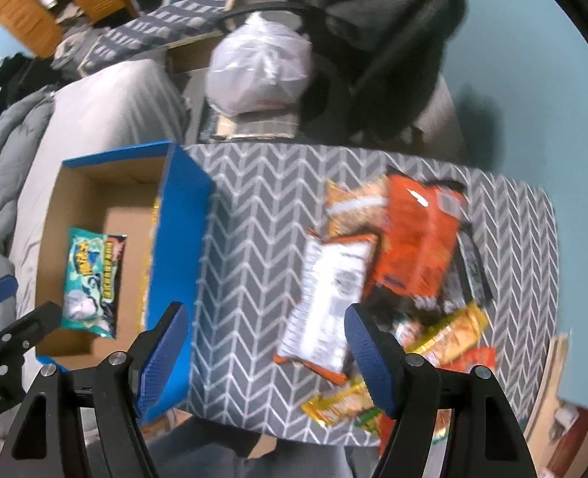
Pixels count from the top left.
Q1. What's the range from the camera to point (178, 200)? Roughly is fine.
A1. Around 0.24 metres.

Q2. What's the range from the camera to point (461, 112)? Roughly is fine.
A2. Around 0.57 metres.

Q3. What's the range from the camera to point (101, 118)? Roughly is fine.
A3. Around 0.68 metres.

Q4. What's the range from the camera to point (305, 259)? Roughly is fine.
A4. Around 0.27 metres.

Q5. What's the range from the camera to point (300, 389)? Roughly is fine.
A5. Around 0.26 metres.

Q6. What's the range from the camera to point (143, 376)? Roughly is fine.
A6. Around 0.06 metres.

